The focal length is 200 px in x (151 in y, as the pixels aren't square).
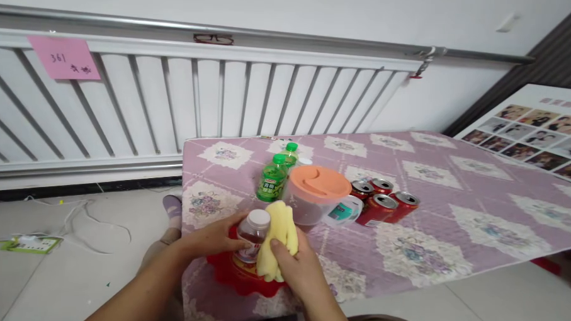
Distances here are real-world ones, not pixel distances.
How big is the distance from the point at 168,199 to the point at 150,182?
0.28m

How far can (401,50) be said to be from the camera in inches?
40.50

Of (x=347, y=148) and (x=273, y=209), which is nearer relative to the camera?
(x=273, y=209)

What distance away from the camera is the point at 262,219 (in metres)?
0.34

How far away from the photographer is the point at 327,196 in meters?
0.40

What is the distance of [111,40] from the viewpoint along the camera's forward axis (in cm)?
47.6

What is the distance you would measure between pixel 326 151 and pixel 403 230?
1.573ft

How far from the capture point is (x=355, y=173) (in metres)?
0.83

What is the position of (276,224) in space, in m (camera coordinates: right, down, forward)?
(-0.017, 0.143, 0.335)

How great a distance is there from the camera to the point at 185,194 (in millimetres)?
540

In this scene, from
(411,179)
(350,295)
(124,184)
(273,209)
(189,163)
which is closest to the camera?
(273,209)

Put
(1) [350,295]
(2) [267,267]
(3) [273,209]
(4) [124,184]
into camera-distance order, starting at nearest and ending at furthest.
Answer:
(2) [267,267] < (3) [273,209] < (1) [350,295] < (4) [124,184]

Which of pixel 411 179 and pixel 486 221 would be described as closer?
pixel 486 221

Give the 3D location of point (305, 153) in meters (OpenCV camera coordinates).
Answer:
(0.078, -0.040, 0.914)

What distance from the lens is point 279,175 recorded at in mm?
574

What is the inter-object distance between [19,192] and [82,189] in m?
0.32

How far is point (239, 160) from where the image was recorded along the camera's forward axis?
76.2cm

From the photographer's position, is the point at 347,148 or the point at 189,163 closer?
the point at 189,163

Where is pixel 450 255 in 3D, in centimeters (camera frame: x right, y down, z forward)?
(38.4, 30.4, 58.0)

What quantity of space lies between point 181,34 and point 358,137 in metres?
1.02

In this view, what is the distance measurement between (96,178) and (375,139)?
152.0cm

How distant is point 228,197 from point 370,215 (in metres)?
0.38

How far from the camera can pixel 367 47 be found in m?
0.95
